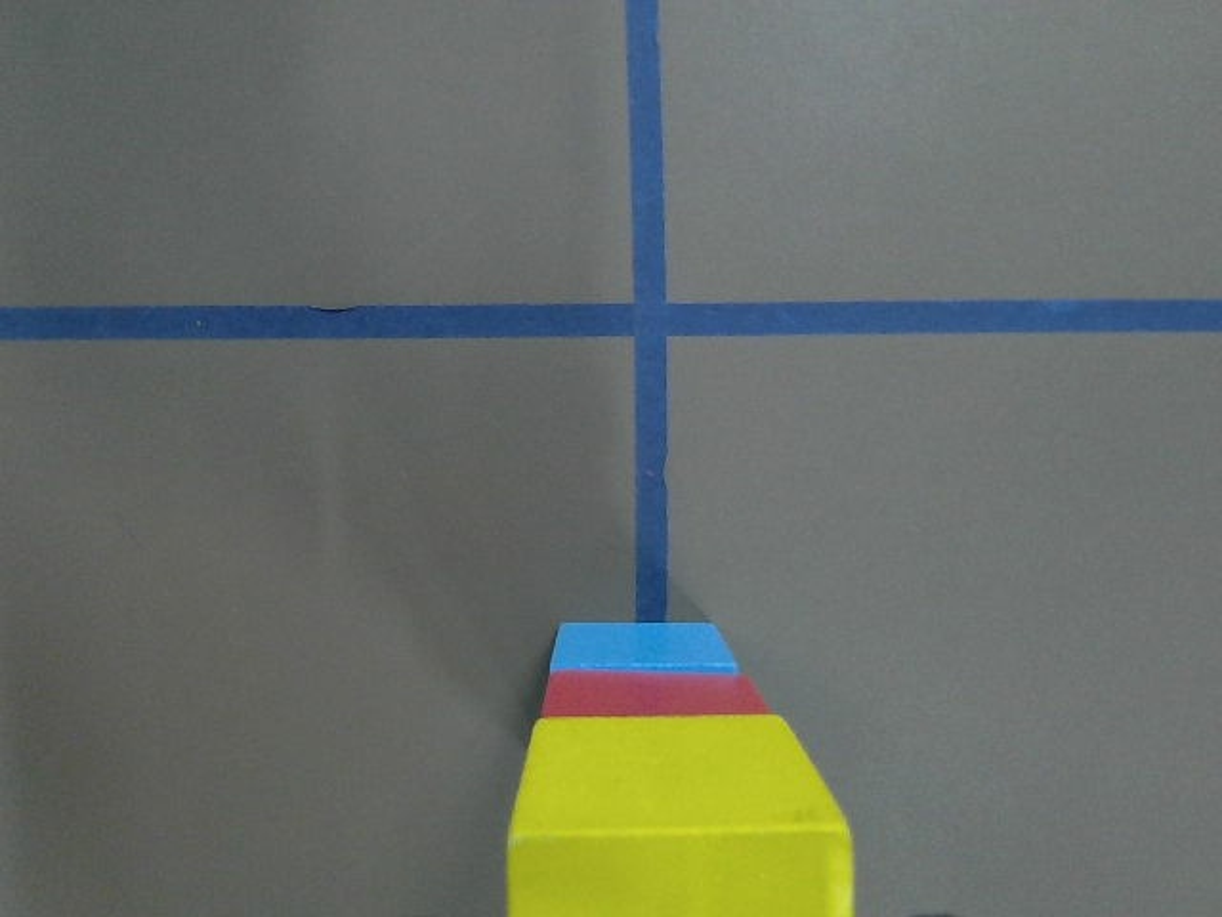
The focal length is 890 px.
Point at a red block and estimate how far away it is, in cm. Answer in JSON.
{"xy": [575, 692], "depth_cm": 20.3}
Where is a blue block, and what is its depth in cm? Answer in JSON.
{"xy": [608, 648], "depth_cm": 24.2}
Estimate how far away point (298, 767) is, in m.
0.273
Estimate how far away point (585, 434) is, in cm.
27.0
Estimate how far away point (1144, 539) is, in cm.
27.3
